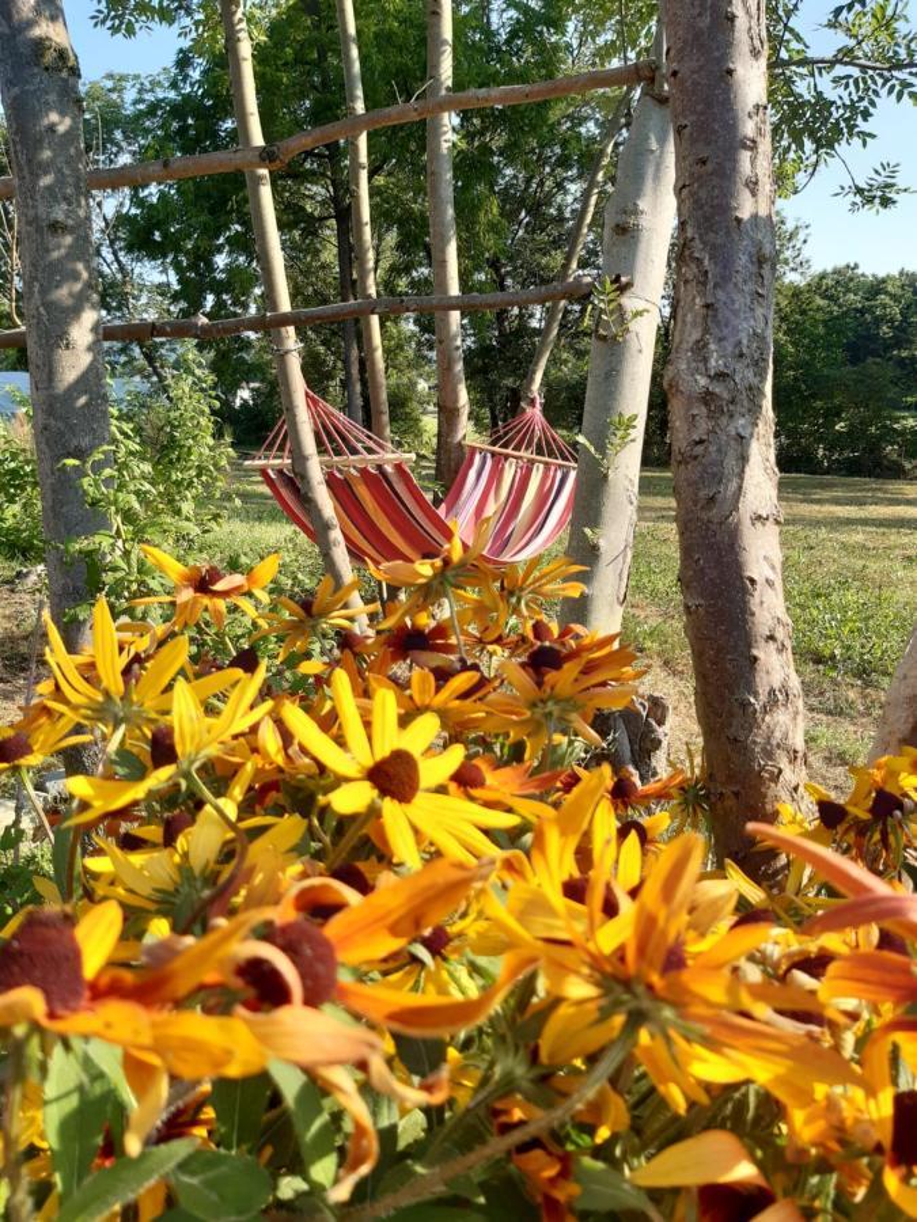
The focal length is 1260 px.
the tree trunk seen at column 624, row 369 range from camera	393.3 cm
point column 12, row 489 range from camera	574.4 cm
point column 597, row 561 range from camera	392.6 cm
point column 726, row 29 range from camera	307.7 cm
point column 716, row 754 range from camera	313.5 cm
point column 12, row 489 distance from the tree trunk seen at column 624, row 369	313.5 cm
